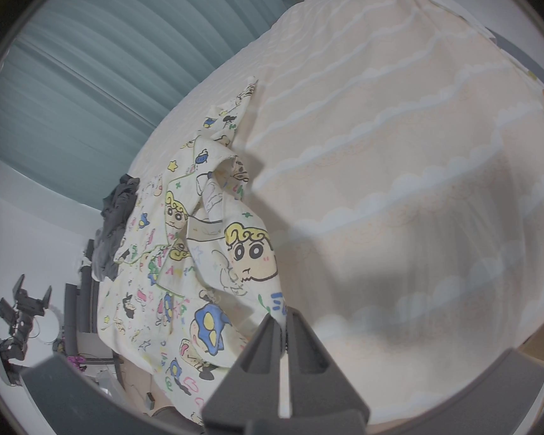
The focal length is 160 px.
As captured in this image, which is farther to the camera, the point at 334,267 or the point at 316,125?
the point at 316,125

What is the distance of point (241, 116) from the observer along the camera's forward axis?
0.760 feet

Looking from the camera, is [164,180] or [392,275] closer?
[392,275]

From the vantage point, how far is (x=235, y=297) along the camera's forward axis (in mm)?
126

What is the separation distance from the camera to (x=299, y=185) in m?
0.146

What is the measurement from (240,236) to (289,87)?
26.3cm

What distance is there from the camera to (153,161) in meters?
0.565

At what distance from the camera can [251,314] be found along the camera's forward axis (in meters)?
0.118

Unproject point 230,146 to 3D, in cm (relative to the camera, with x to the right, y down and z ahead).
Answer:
(-5.8, -10.0, 21.9)

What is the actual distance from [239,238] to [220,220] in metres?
0.027

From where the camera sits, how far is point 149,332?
17.4 cm

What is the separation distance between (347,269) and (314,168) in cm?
9.2

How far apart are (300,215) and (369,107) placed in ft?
0.447

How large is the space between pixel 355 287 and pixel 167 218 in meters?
0.198

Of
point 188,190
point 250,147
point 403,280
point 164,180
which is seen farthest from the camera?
point 164,180

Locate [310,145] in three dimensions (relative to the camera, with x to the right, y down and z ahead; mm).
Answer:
(39, -74, 157)

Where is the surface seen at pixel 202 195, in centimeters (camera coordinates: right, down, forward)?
(-6.6, -2.1, 14.8)

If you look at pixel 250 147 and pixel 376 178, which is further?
pixel 250 147

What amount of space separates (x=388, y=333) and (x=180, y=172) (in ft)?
1.180

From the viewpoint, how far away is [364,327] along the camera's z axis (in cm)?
8.1

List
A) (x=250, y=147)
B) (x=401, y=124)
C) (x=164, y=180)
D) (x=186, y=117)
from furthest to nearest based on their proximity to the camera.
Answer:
(x=186, y=117) → (x=164, y=180) → (x=250, y=147) → (x=401, y=124)

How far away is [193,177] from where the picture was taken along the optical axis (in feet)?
0.520

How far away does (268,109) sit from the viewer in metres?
0.235
